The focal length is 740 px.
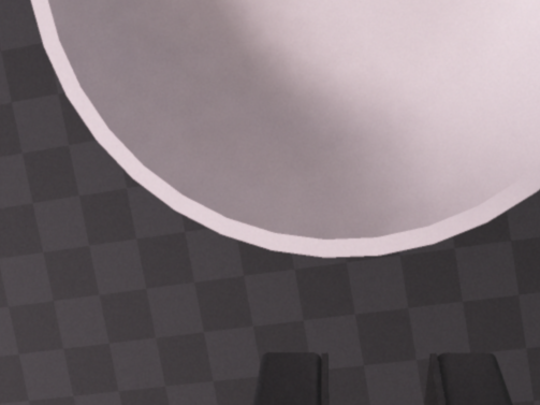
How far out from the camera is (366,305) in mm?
149

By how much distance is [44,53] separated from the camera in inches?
6.19

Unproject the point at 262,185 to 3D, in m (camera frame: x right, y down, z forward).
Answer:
(-0.001, -0.003, 0.134)

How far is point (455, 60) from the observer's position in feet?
0.441

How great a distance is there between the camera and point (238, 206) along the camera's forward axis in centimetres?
12.9

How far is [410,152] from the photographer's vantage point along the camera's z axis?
133mm

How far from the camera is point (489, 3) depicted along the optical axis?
132 millimetres

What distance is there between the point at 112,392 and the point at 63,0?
0.274 ft

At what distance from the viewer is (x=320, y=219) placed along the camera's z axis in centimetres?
12.8

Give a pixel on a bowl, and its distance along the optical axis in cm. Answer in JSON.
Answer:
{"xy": [347, 71], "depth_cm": 14.0}

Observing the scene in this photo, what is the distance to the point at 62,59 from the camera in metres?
0.129

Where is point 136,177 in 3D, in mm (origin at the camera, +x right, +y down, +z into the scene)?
(-23, -4, 129)
